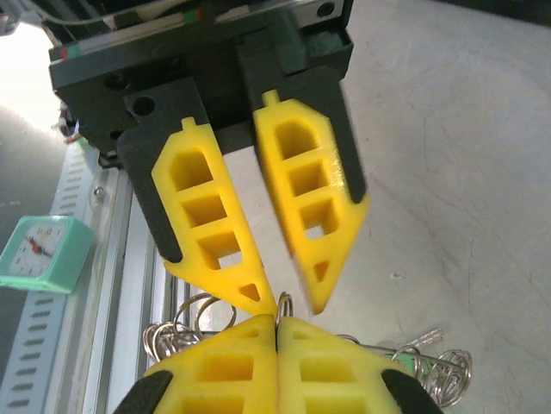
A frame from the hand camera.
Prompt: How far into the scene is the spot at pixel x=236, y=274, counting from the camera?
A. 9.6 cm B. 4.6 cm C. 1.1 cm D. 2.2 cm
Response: A. 9.6 cm

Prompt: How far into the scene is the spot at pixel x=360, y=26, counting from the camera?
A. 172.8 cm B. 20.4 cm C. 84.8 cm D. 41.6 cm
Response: D. 41.6 cm

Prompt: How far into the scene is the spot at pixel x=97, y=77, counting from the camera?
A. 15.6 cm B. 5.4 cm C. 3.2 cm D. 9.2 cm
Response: D. 9.2 cm

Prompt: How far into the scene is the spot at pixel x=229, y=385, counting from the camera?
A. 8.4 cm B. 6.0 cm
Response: B. 6.0 cm

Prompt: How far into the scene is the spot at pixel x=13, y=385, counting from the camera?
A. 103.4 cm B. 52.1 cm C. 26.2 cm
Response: C. 26.2 cm

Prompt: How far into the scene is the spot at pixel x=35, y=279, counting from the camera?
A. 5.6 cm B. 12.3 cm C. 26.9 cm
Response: C. 26.9 cm

